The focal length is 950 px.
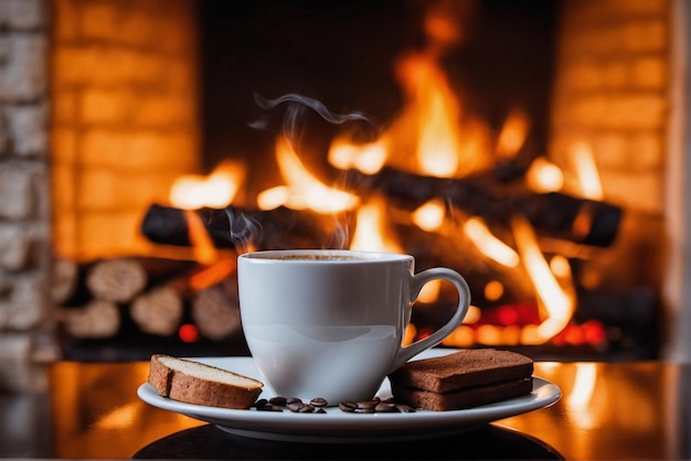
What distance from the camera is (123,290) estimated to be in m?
1.92

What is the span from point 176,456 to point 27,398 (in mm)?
242

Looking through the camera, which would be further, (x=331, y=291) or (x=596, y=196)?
(x=596, y=196)

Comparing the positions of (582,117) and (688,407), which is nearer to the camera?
(688,407)

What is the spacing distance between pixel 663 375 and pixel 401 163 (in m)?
1.23

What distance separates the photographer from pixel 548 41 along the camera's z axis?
81.9 inches

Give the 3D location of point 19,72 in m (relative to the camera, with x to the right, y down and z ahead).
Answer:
(-0.63, -0.30, 1.83)

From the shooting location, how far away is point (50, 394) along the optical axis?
749 mm

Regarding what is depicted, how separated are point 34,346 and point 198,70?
0.67 metres

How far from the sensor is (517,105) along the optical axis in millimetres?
2068

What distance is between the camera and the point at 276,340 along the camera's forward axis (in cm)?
62

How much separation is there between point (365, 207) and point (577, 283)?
0.47 metres

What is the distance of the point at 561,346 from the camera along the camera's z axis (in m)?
1.93

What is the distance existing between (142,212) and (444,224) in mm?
638

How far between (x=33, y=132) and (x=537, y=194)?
1012 mm

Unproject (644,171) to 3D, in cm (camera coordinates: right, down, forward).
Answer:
(64, -13, 204)

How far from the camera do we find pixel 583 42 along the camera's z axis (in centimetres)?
208

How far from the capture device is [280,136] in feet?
6.66

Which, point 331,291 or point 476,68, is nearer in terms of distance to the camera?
point 331,291

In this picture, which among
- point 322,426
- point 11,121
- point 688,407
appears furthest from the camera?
point 11,121

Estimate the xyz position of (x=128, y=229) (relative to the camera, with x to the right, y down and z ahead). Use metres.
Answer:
(-0.47, 0.00, 2.04)

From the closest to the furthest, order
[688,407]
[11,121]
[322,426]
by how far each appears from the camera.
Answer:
[322,426]
[688,407]
[11,121]

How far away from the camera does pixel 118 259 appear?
1937 mm
